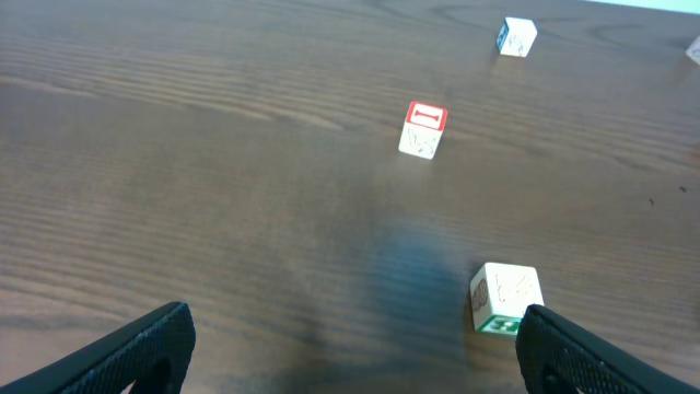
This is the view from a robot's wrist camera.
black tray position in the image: not in this picture
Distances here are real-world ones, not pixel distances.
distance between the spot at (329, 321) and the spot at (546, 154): 23.5 cm
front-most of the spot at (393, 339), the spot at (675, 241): the spot at (393, 339)
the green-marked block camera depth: 19.2 cm
